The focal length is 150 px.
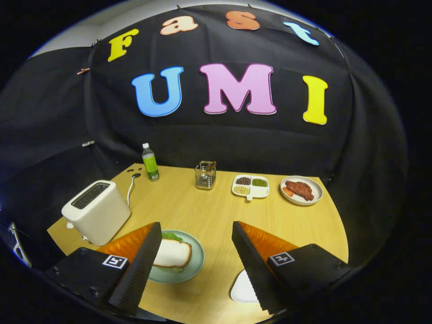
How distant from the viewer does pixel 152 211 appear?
0.483m

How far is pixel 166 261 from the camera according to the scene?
25.2 centimetres

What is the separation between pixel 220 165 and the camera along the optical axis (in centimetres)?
80.3

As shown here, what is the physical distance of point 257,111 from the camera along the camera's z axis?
25.44 inches

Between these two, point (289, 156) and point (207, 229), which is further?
point (289, 156)

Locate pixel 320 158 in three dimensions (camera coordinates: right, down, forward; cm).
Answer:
(58.2, -3.1, 67.1)

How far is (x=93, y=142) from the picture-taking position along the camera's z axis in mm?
869

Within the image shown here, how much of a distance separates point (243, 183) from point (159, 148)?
0.548 metres

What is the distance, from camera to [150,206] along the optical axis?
0.503m

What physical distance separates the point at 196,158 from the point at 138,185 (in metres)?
0.359

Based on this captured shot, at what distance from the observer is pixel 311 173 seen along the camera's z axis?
718mm

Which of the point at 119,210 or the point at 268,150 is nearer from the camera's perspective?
the point at 119,210

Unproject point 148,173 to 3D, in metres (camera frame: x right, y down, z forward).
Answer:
(-0.330, 0.066, 0.672)

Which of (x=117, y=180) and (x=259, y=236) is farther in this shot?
(x=117, y=180)

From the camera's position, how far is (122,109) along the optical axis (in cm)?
76.2

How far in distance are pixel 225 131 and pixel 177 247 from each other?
0.608 meters

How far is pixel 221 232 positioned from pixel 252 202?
7.13 inches
